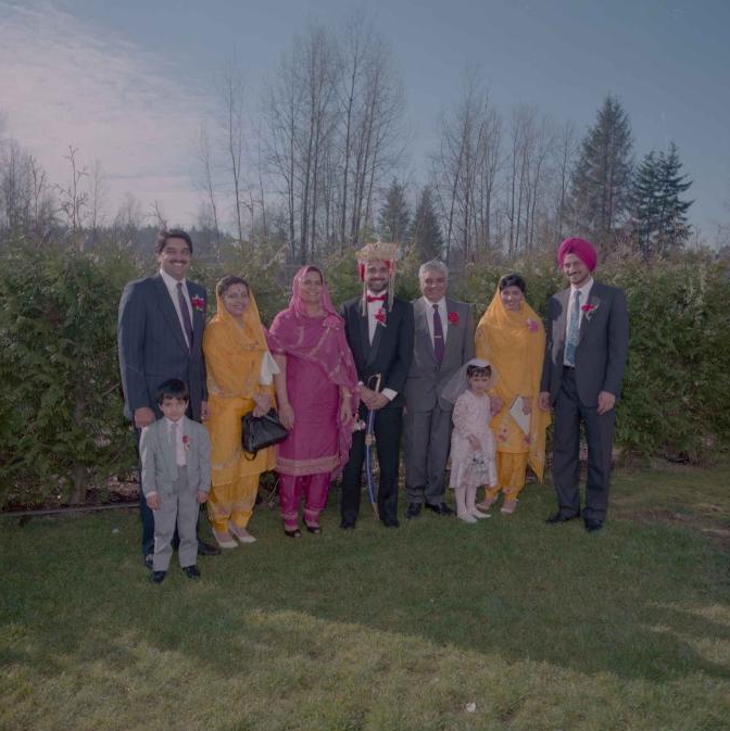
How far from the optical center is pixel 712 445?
7.79m

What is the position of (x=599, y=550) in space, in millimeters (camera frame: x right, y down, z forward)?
(1723, 1359, 4929)

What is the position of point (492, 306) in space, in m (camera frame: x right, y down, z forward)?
(1.11, -0.51, 5.82)

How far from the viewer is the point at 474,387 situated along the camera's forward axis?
18.0 ft

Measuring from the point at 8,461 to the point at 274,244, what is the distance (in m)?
2.91

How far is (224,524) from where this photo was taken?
501 cm

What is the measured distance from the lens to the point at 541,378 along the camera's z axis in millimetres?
5655

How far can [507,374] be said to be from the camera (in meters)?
5.65

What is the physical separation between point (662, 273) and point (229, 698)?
629 cm

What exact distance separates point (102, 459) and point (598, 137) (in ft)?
136

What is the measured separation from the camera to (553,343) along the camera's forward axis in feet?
18.2

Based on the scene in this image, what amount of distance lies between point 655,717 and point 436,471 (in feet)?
9.59

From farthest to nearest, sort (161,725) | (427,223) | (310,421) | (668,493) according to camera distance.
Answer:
(427,223) > (668,493) > (310,421) > (161,725)

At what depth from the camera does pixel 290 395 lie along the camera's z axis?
16.8ft

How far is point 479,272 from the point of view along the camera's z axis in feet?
23.7

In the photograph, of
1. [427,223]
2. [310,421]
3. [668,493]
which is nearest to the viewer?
[310,421]

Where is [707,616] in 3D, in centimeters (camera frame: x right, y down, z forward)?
(200, 147, 391)

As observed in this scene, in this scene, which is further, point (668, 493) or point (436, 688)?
point (668, 493)

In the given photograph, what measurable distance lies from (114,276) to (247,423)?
5.78 ft

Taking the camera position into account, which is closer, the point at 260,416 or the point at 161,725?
the point at 161,725

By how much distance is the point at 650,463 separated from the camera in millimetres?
7536

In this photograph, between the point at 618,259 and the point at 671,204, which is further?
the point at 671,204

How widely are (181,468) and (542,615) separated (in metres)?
2.41
